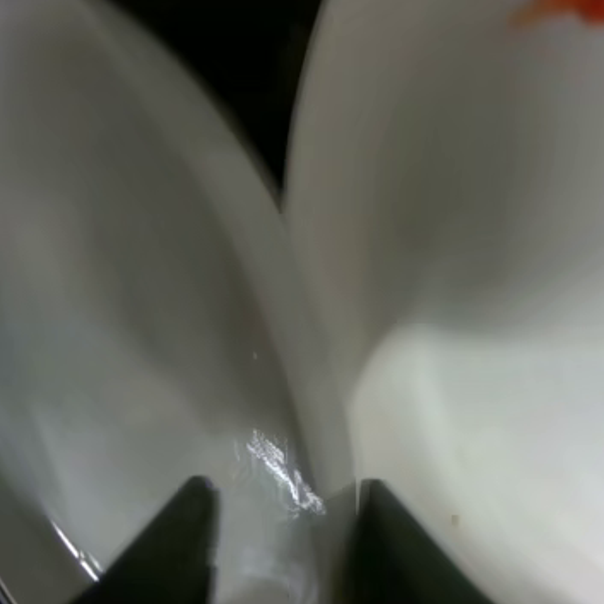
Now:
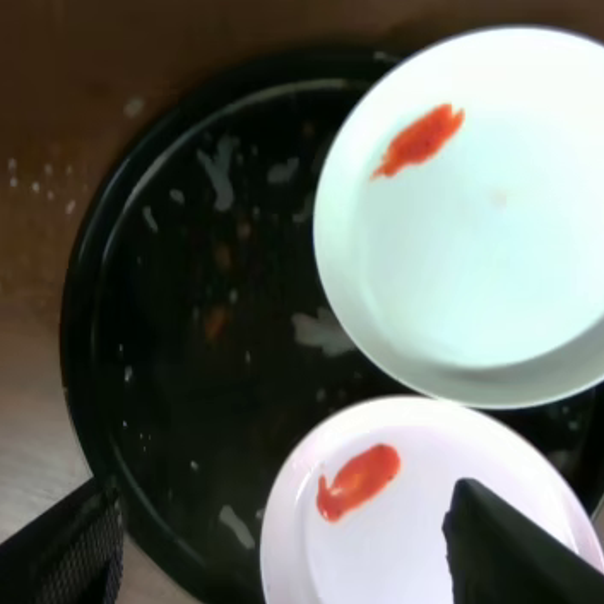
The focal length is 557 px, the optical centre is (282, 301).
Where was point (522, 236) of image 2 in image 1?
out of view
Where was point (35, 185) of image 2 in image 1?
out of view
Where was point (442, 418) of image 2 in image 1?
out of view
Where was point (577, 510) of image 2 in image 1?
out of view
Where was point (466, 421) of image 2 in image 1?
out of view
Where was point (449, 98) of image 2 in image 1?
out of view
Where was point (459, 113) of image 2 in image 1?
out of view
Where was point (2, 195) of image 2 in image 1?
out of view
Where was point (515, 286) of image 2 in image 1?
out of view
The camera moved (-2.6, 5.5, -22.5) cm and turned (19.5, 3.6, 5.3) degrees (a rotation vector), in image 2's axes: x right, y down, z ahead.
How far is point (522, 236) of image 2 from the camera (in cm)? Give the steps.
In image 1: out of view, so can't triangulate
Depth ≈ 28.6 cm
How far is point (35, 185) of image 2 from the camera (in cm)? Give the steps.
In image 1: out of view, so can't triangulate
Depth ≈ 44.9 cm
